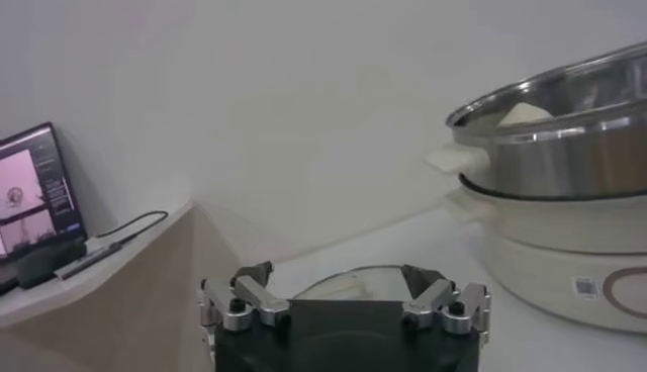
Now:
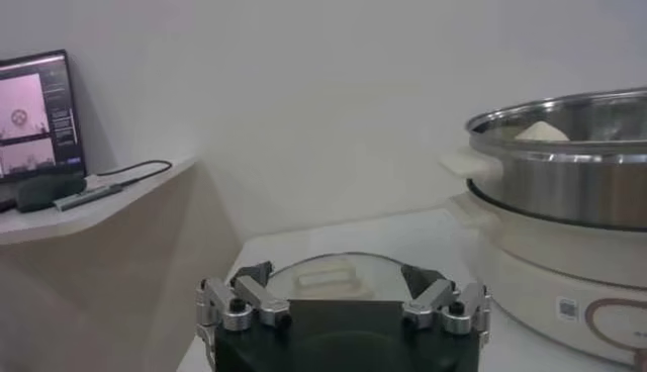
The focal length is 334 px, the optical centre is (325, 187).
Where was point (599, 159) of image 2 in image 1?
[583, 130]
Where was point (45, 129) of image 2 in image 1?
[42, 202]
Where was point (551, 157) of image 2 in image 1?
[534, 137]
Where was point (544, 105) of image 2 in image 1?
[519, 87]
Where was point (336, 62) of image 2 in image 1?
[311, 83]
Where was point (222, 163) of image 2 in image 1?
[219, 202]
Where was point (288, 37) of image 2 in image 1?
[261, 69]
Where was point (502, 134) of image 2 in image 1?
[485, 123]
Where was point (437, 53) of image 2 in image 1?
[407, 56]
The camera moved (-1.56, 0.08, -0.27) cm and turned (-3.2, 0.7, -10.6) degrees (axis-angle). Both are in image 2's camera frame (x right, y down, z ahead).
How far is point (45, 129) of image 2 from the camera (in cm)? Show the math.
In image 1: (42, 202)
Lens distortion: small
With the camera's turn undone = (42, 202) rotated by (3.2, -0.7, 10.6) degrees = (38, 130)
Disparity in x = 38 - 45 = -7 px, too small to triangulate
Depth by eye ≈ 69.0 cm
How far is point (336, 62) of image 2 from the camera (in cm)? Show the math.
In image 1: (311, 83)
Lens distortion: small
With the camera's turn undone = (311, 83) rotated by (3.2, -0.7, 10.6) degrees = (328, 61)
Disparity in x = 328 - 336 = -8 px, too small to triangulate
Depth by eye ≈ 65.3 cm
